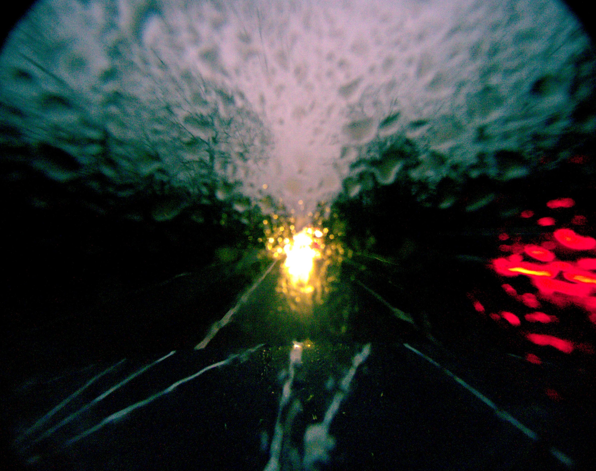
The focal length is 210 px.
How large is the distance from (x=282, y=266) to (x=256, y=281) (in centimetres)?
380

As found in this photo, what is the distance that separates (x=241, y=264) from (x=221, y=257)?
740 cm

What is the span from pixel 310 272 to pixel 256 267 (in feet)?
12.5

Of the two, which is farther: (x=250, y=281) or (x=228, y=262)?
(x=228, y=262)

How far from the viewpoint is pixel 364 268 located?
10.3 m

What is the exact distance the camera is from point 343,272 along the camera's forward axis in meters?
9.41

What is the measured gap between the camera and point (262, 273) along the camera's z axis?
9599 mm

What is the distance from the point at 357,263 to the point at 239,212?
134 feet

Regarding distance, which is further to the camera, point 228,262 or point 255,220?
point 255,220

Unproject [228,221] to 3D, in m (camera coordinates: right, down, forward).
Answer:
(-13.81, -3.28, 41.05)

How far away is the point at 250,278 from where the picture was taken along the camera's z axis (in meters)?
8.71

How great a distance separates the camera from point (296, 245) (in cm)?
2821

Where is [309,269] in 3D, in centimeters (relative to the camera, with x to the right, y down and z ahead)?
(50, 158, 1057)

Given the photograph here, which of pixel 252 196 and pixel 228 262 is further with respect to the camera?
pixel 252 196

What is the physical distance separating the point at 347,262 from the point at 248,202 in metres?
37.8

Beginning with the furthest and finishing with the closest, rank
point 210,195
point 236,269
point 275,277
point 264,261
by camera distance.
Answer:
point 210,195 > point 264,261 > point 236,269 > point 275,277

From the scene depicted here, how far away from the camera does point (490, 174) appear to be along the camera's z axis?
16.1m

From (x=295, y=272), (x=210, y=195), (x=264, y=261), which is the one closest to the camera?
(x=295, y=272)

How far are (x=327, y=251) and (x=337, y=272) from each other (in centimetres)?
1175

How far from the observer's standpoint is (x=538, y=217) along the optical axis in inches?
421

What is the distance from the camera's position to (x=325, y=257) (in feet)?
51.3

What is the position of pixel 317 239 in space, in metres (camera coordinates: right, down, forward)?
(4.41, 0.42, 51.37)

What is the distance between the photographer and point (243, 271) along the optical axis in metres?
10.6
